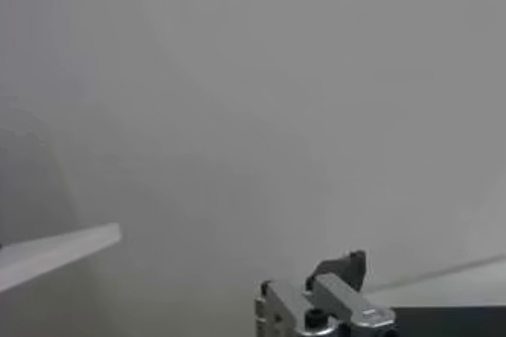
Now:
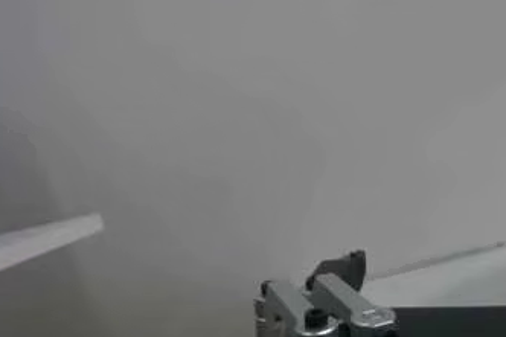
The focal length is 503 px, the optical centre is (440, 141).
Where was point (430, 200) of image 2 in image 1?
[449, 207]
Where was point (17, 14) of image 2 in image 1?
[34, 21]
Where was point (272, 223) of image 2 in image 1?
[288, 231]
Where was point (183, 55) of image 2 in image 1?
[199, 61]
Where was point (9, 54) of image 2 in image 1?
[27, 61]
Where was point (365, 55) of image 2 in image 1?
[382, 60]
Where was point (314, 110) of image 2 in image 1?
[331, 116]
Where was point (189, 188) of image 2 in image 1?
[205, 195]
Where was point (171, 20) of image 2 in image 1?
[187, 26]
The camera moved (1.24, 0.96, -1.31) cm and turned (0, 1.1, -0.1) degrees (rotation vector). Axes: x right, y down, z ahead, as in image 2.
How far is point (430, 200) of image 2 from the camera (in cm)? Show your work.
Match in image 1: (449, 207)
Lens distortion: small
Corrected for the turn = (449, 207) rotated by (0, -1.1, 0.1) degrees = (439, 207)
Parallax in x = 439 - 430 = 9 px, too small to triangulate
Depth by eye ≈ 72.3 cm
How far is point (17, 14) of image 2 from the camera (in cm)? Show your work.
Match in image 1: (34, 21)
Lens distortion: too large to triangulate
Depth by eye ≈ 65.7 cm
